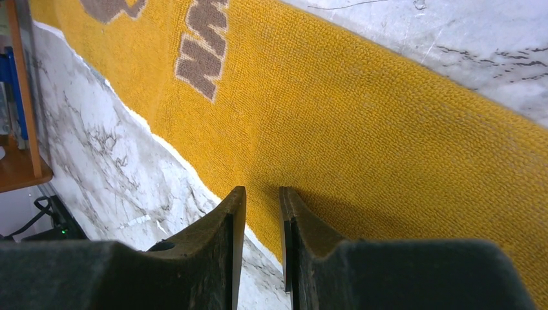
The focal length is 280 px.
> Estimate how far from the lens the spot at pixel column 276, row 13 is.
A. 8.7 inches B. 5.0 inches C. 1.7 inches D. 2.9 inches
B. 5.0 inches
> the depth at the spot at pixel column 477, row 223?
A. 0.9 inches B. 3.9 inches C. 1.9 inches
B. 3.9 inches
> Which one is less deep in the scene, the spot at pixel column 59, row 237 or the spot at pixel column 361, row 279?
A. the spot at pixel column 361, row 279 B. the spot at pixel column 59, row 237
A. the spot at pixel column 361, row 279
> In this image, which is closer: the spot at pixel column 407, row 154 or the spot at pixel column 134, row 224?
A. the spot at pixel column 407, row 154 B. the spot at pixel column 134, row 224
A. the spot at pixel column 407, row 154
> Give me the range from the camera to the spot at pixel column 26, row 141.
A. 19.7 inches B. 28.1 inches C. 13.9 inches
A. 19.7 inches
> In three-dimensional space, how far apart are the spot at pixel column 276, row 13 and the spot at pixel column 26, row 141?
A. 23.2 inches B. 44.1 inches C. 84.1 inches
A. 23.2 inches
